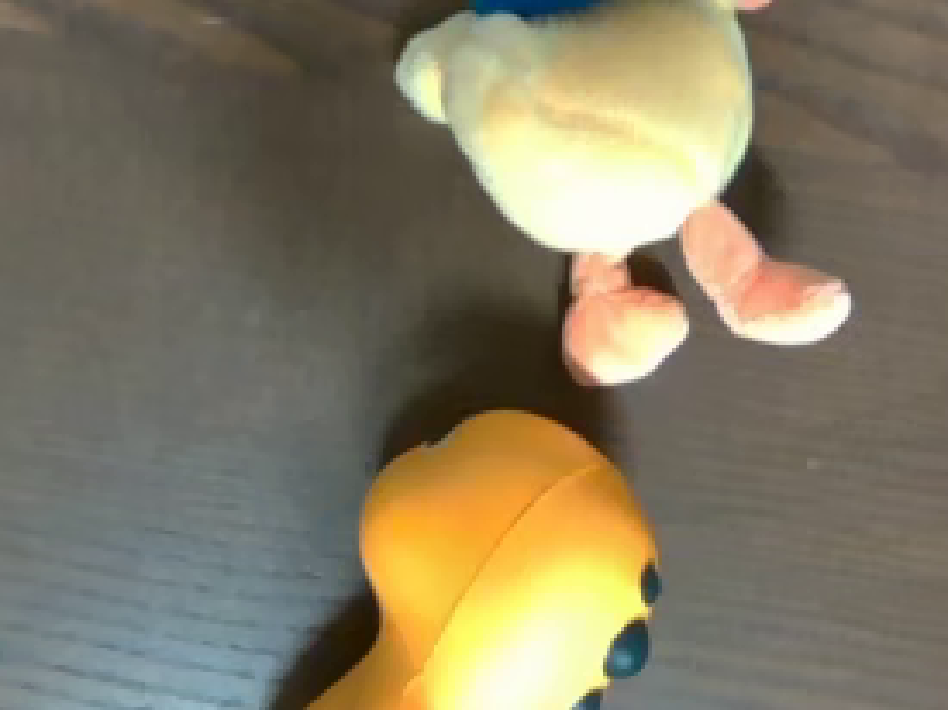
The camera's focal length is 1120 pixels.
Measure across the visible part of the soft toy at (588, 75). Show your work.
True size ~ 8.0 cm
Edge pixels: (411, 102), (742, 52)
Size in the image = sqrt((742 - 411)**2 + (102 - 52)**2) = 335 px
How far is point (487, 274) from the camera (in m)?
0.29
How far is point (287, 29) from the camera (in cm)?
28.5
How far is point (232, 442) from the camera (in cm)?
28.2
